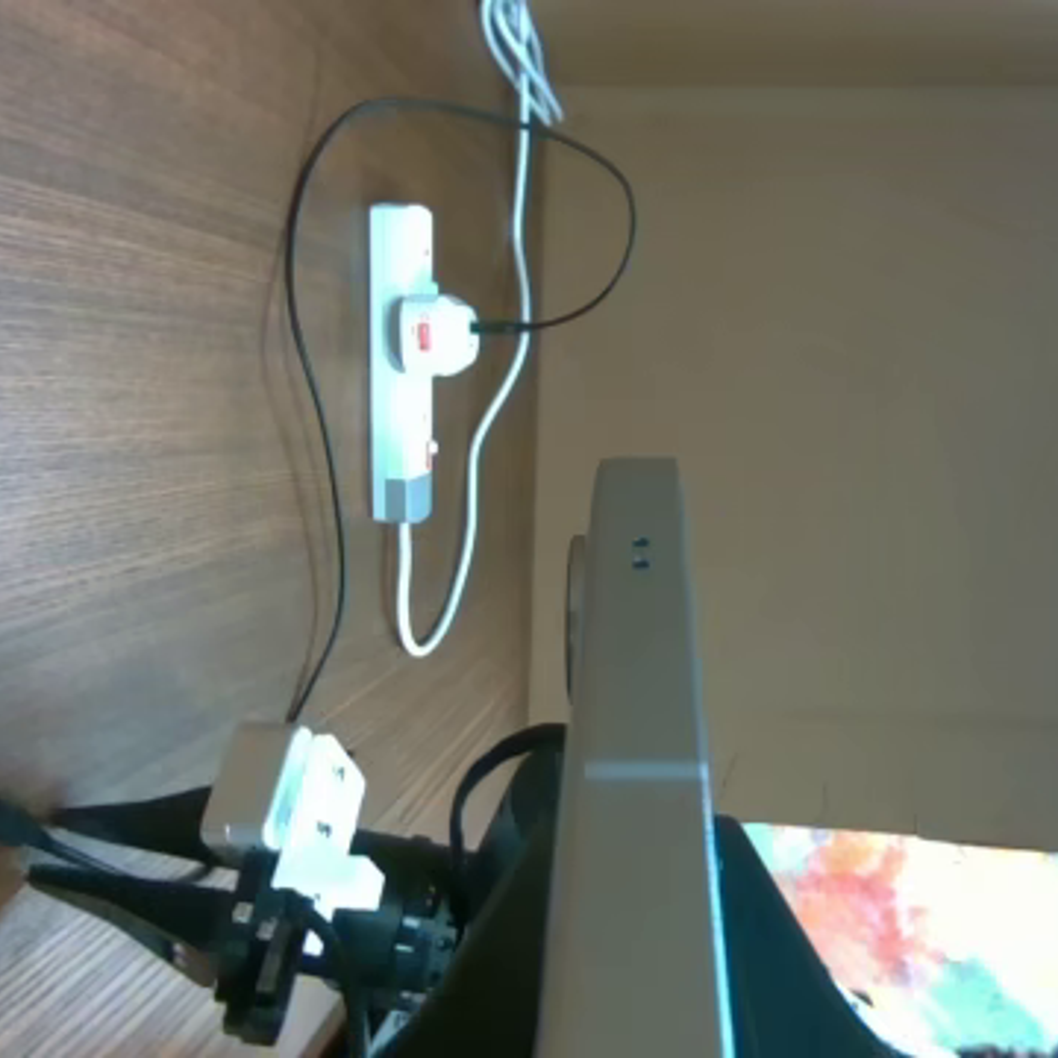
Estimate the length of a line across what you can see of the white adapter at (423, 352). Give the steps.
Physical size ≈ 20.4 cm
Edge pixels: (423, 207), (423, 518)
Size in the image = 518 - 207 = 311 px
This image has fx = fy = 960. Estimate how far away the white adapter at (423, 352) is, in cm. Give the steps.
Distance = focal length × physical size / size in the image = 960 × 20.4 / 311 = 63.0 cm
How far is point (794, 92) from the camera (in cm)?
92.0
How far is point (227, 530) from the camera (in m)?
0.463
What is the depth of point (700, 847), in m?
0.074
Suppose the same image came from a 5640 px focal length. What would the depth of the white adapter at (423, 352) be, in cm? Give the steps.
Distance = focal length × physical size / size in the image = 5640 × 20.4 / 311 = 370.0 cm
